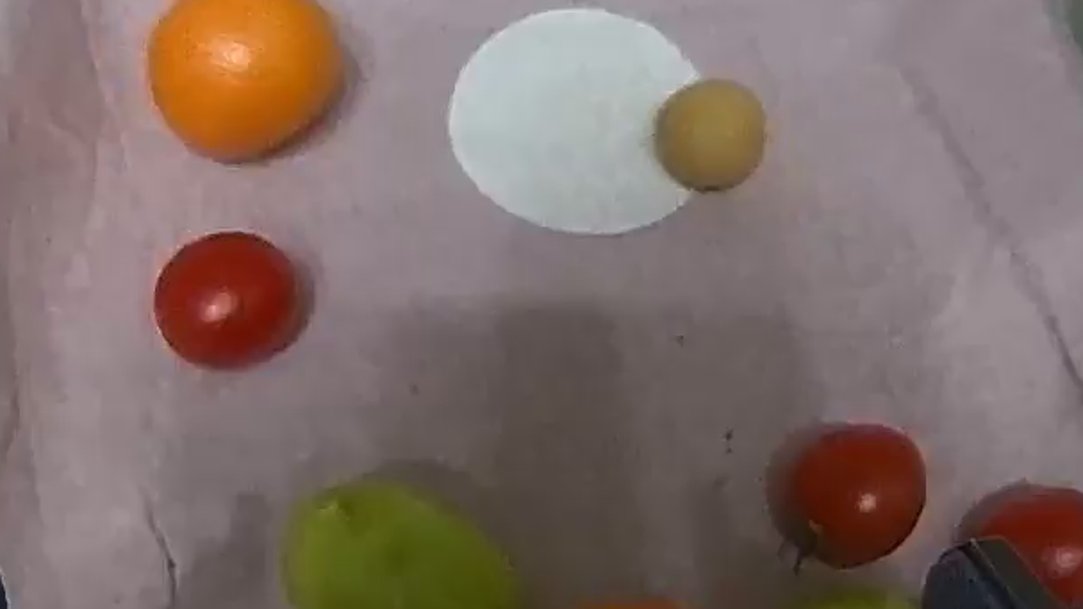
> For grasp planning: is the width of the tomato at x=223, y=299 more than 0.6 inches?
yes
> Determine whether the tomato at x=223, y=299 must move left or right to become horizontally centred in the image.
right
